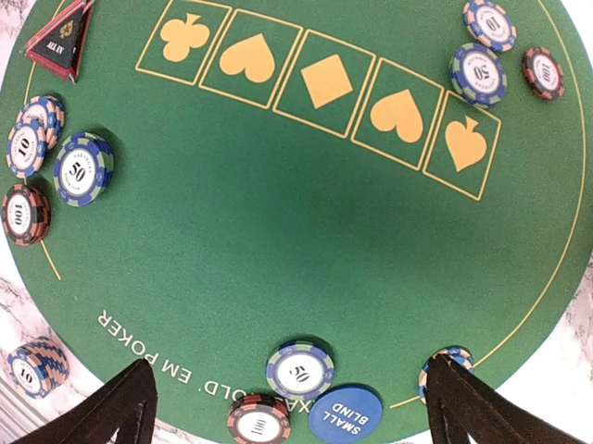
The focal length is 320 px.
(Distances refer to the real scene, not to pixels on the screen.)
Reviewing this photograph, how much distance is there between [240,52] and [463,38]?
14.3cm

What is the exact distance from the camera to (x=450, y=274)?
0.571 feet

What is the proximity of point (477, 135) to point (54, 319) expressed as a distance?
30.7 centimetres

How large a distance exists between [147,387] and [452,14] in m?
0.256

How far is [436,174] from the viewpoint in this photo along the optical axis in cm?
17.0

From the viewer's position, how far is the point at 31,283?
174 millimetres

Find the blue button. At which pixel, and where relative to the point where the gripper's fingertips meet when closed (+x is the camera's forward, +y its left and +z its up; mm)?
[345, 413], offset (82, -35, -72)

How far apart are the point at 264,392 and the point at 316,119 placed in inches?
6.50

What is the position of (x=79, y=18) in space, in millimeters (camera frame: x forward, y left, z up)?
(156, 144, 138)

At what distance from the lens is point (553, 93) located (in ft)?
0.521

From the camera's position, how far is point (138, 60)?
16.4 cm

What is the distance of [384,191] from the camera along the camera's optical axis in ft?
0.559

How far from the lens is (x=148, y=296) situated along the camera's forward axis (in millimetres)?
174

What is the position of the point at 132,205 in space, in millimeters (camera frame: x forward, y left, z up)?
(171, 91, 8)

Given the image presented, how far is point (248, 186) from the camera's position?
0.558 feet
